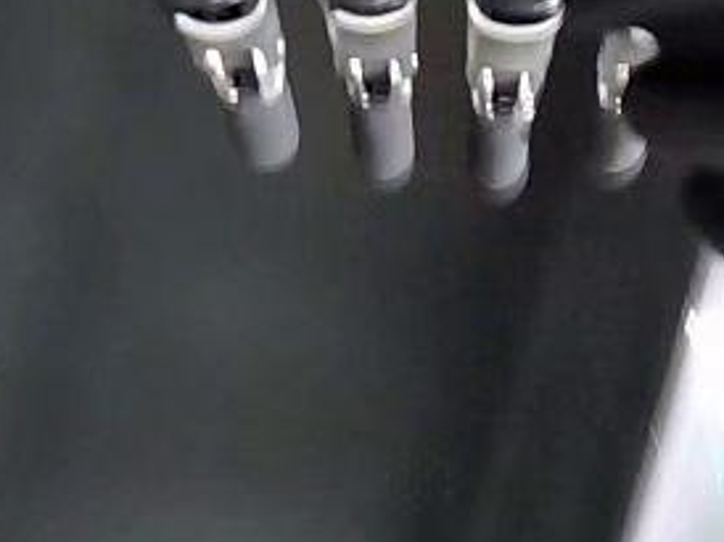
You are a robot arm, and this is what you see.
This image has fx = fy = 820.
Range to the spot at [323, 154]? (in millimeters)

Roughly 554mm from the viewpoint.

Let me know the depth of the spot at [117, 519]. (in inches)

The depth is 24.5in.

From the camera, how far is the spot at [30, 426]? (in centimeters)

The spot at [30, 426] sits about 61.2cm away.

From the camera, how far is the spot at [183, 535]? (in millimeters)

The spot at [183, 535] sits about 620mm away.

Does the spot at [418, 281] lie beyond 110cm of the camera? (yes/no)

no

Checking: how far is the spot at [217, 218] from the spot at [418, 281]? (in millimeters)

About 139mm apart.

